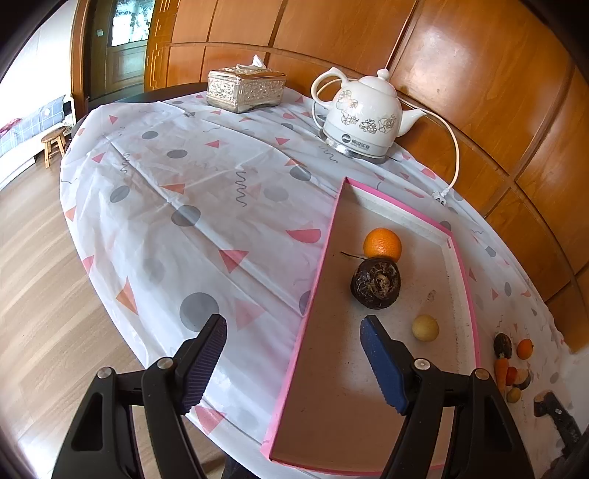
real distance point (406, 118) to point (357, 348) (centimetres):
41.9
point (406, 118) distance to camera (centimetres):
33.8
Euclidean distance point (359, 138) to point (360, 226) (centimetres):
21.3
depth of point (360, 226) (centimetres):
25.6
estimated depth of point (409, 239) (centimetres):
27.0
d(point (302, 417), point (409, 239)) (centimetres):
24.5
